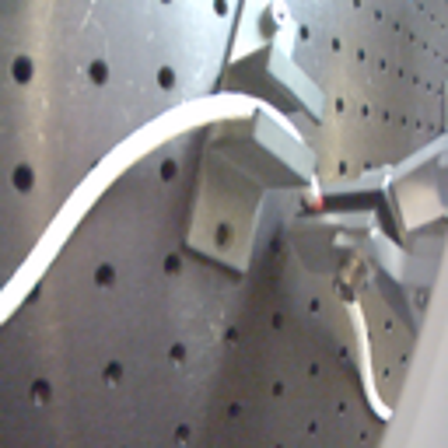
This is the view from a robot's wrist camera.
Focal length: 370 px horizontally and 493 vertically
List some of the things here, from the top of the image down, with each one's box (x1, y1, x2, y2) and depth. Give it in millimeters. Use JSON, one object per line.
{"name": "gray plastic bracket", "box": [220, 0, 326, 122], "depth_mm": 115}
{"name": "white cable", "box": [0, 94, 301, 326], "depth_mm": 107}
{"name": "gray plastic bracket", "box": [186, 112, 315, 273], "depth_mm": 118}
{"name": "white cable", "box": [343, 301, 392, 420], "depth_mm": 174}

